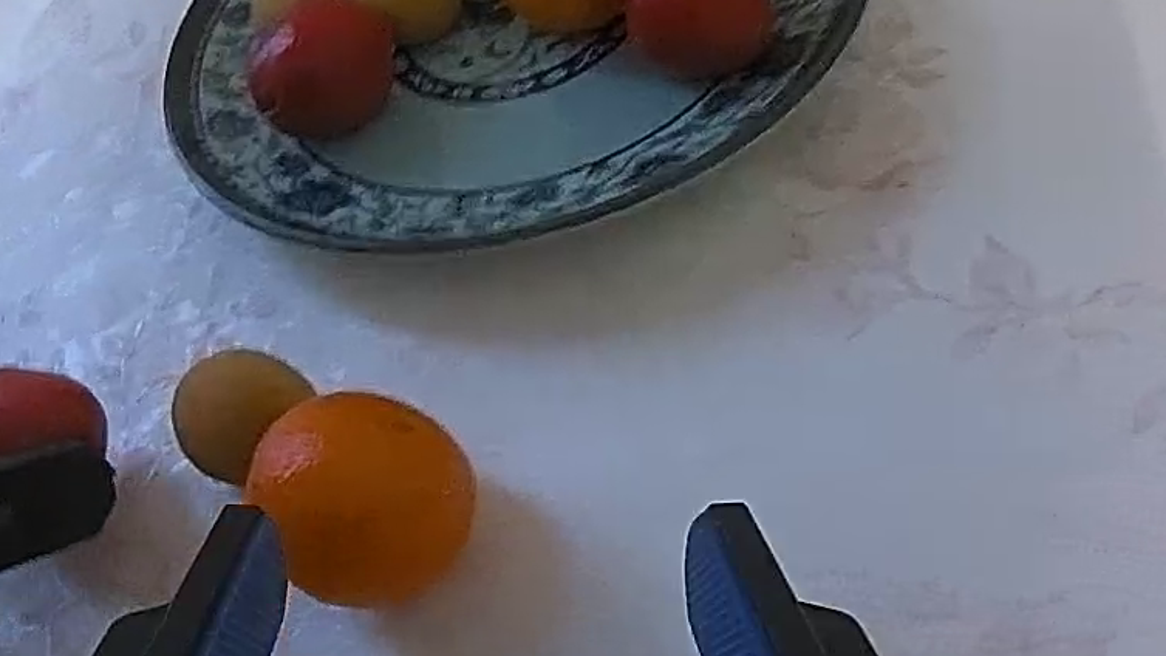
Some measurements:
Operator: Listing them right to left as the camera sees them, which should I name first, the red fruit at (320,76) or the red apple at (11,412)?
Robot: the red fruit
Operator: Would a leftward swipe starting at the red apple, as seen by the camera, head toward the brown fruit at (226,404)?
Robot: no
